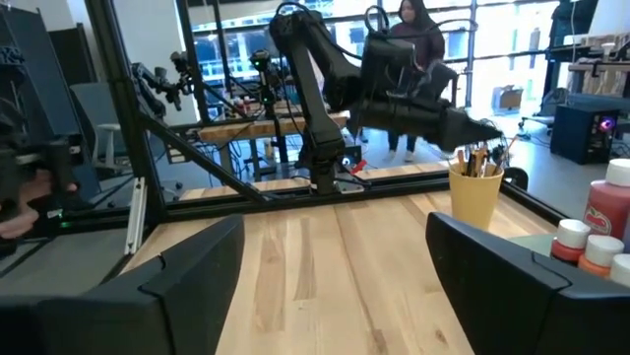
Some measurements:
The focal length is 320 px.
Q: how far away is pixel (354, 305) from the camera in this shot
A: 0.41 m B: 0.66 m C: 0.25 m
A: A
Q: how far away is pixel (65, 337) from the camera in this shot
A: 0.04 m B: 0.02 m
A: A
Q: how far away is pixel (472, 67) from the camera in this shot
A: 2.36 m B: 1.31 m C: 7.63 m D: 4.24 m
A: D
